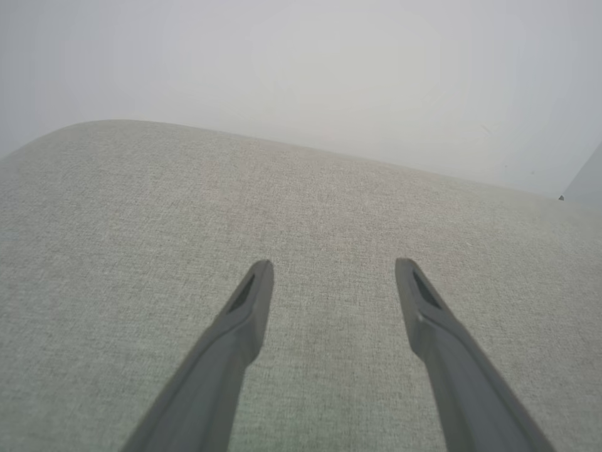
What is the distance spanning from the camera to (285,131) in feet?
2.038

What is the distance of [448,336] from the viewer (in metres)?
0.070

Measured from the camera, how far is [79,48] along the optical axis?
0.573 metres

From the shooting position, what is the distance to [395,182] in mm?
339

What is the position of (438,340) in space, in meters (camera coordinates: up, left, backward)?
(-0.027, -0.033, -0.071)

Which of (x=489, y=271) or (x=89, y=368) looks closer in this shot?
(x=89, y=368)

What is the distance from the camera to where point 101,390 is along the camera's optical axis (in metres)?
0.157

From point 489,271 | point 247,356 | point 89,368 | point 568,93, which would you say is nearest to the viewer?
point 247,356

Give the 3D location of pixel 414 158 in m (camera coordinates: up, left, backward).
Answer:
(0.142, -0.235, -0.618)

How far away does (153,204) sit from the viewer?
26.6cm

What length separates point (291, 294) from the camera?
0.204m

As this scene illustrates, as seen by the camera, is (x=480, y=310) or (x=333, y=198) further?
(x=333, y=198)

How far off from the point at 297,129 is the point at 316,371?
0.522 m

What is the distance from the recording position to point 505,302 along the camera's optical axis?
211 millimetres

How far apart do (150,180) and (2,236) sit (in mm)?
108

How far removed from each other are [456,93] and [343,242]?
1.508ft

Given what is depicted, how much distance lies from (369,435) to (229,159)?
0.282 meters

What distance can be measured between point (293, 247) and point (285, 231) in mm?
19

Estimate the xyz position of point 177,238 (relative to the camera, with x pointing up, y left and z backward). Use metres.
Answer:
(-0.009, 0.090, -0.237)

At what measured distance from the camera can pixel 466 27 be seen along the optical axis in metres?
0.464

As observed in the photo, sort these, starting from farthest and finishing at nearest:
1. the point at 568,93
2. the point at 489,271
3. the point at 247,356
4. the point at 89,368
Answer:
1. the point at 568,93
2. the point at 489,271
3. the point at 89,368
4. the point at 247,356

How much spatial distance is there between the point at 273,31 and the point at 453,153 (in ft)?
1.348

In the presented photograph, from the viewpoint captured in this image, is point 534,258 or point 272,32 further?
point 272,32
